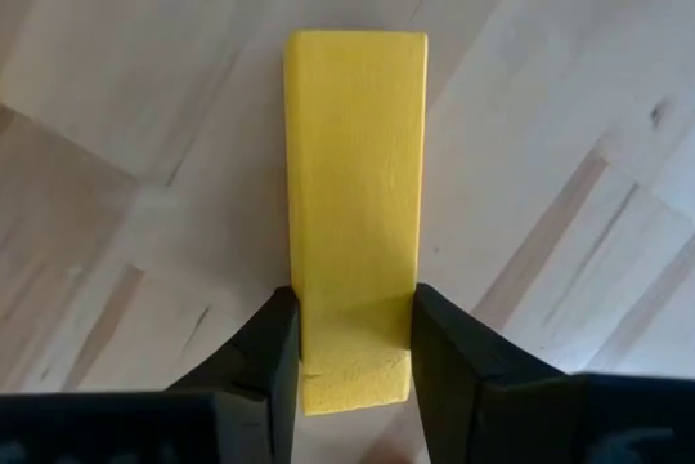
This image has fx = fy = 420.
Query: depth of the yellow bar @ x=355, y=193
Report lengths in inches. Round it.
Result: 4
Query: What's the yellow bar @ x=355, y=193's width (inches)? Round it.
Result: 1
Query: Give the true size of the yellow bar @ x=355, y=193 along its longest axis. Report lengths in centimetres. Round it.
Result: 9
